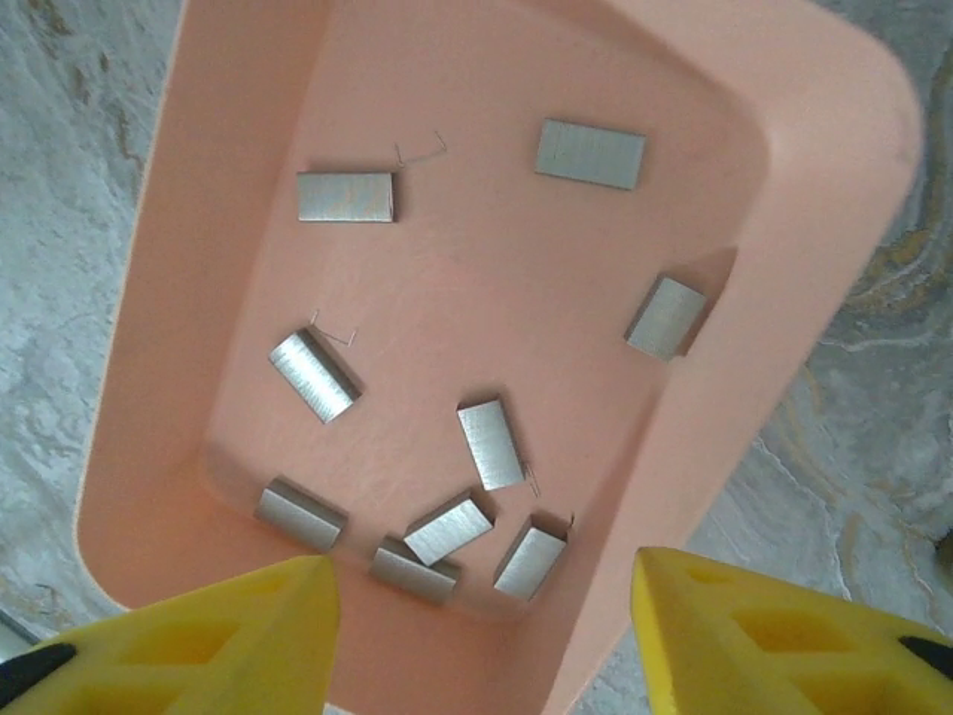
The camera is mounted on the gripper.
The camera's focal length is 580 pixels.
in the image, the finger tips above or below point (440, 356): below
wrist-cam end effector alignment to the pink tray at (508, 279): right: 0.7 centimeters, up: 2.5 centimeters
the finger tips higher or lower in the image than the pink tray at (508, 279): lower
